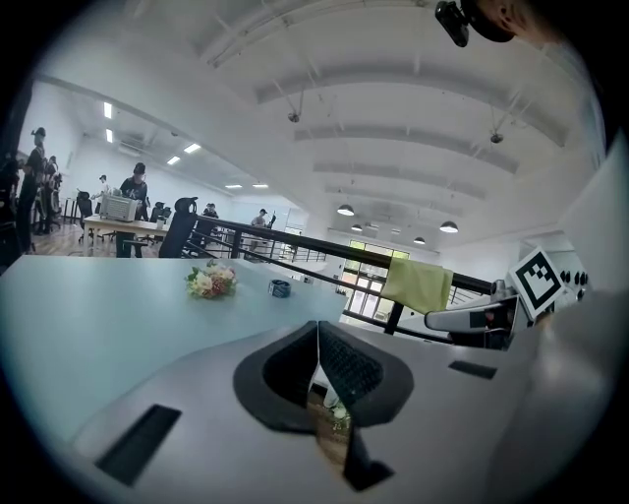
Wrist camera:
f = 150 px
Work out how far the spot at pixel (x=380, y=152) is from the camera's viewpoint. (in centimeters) 320.7 centimeters.
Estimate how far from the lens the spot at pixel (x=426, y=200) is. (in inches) 166.7 inches.
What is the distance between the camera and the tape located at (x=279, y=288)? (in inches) 21.0 inches.
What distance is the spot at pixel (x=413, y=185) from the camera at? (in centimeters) 381.8 centimeters.
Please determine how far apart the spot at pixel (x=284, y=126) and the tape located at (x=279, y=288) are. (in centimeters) 411.2 centimeters.
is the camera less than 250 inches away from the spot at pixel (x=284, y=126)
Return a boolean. True
